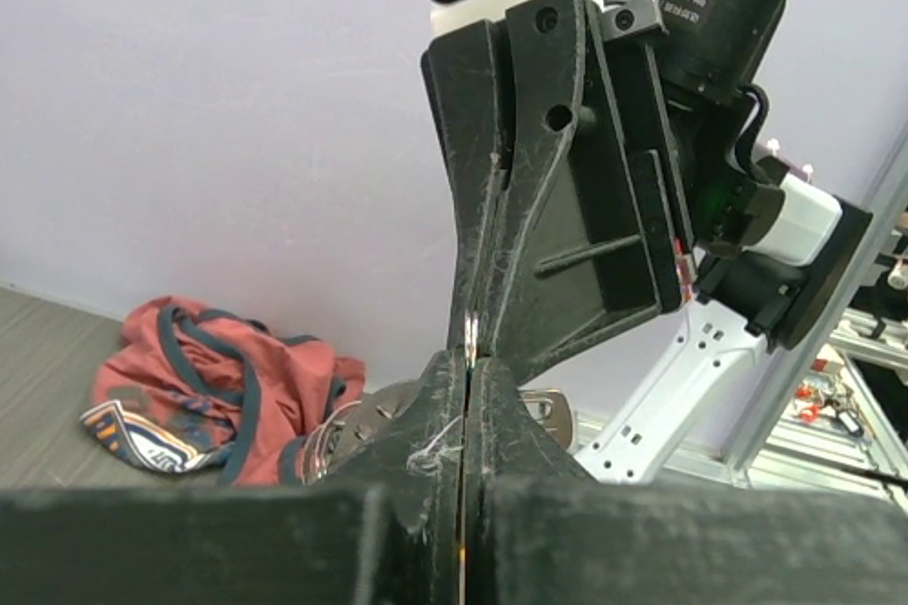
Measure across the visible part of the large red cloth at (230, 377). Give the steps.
True span ≈ 15.9 cm
Edges: (202, 467), (248, 321)
Span in pixels = √((248 − 202)² + (467 − 321)²) = 153 px
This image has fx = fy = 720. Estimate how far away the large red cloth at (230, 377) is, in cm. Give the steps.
Distance = focal length × true span ÷ span in pixels = 720 × 15.9 ÷ 153 = 74.8 cm
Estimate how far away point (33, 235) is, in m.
0.86
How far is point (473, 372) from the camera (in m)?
0.13
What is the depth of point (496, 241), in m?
0.18
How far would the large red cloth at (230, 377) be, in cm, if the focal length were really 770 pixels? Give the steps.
Distance = focal length × true span ÷ span in pixels = 770 × 15.9 ÷ 153 = 80.0 cm
